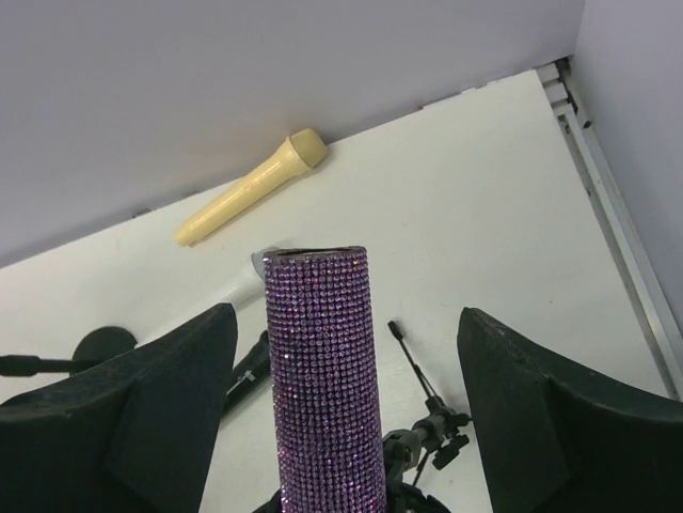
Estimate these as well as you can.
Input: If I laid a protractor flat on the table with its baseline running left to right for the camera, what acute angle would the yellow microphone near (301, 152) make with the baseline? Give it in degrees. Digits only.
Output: 28
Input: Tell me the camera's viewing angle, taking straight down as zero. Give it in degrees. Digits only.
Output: 24
